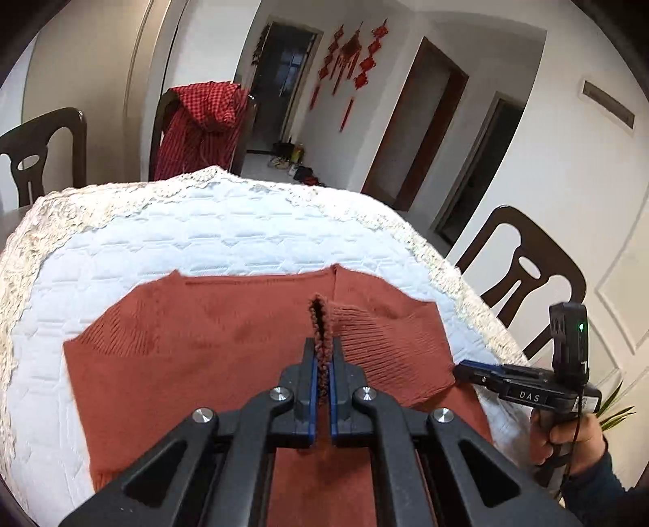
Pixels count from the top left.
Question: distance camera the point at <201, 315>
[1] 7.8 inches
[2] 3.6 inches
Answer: 1

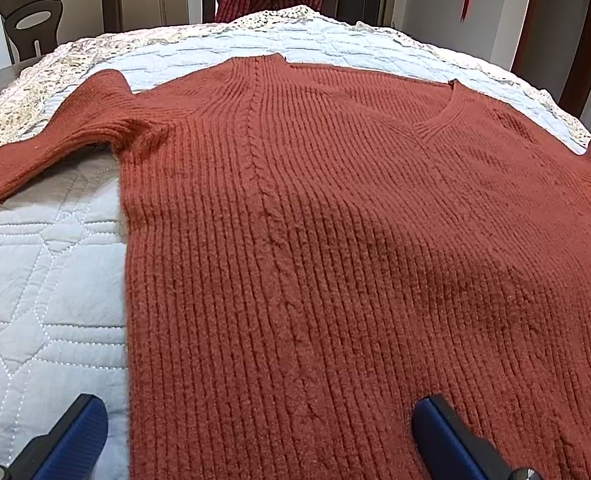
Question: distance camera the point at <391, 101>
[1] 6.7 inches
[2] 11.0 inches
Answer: 2

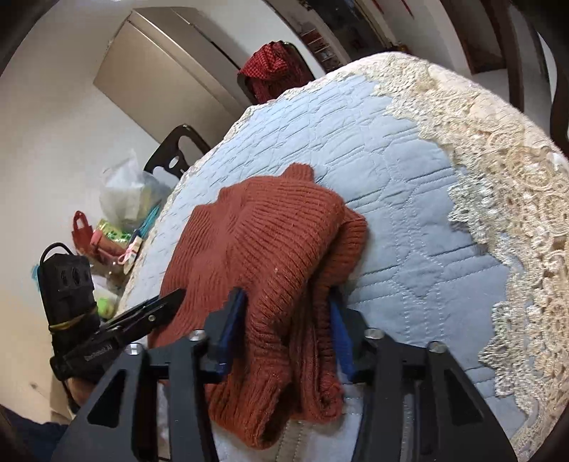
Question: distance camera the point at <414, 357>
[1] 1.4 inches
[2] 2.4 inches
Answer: 2

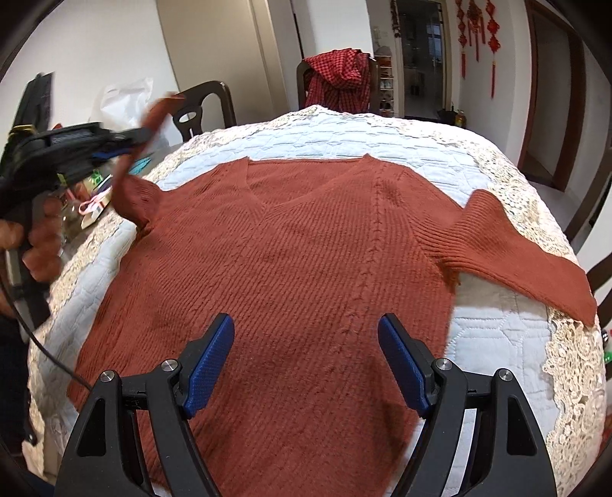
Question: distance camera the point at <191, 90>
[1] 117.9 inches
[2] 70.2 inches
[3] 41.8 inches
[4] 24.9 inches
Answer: 4

